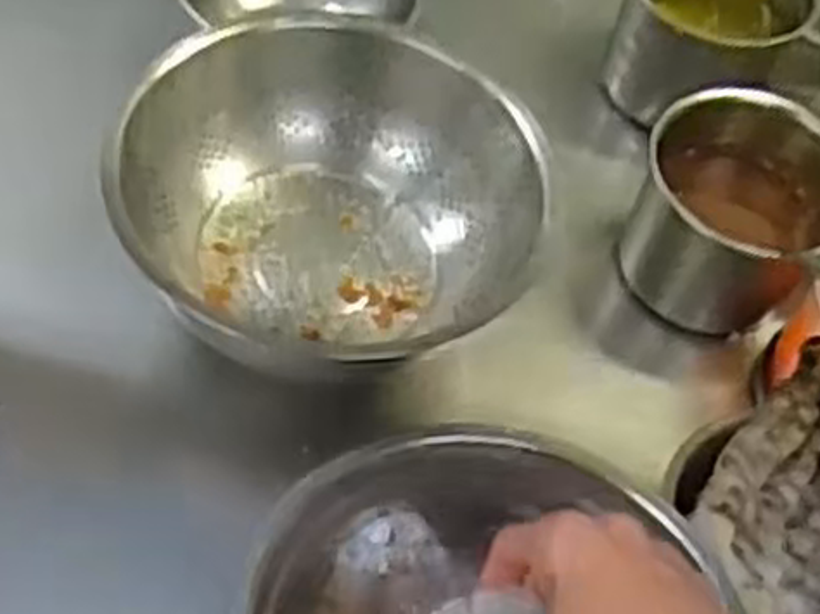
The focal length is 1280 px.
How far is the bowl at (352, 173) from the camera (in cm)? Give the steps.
Edge pixels: (101, 193), (549, 193)
Physical size: about 23.9 cm
Apparent size = 549 - 101 = 448 px
Depth = focal length * physical size / apparent size = 1280 * 23.9 / 448 = 68.3 cm
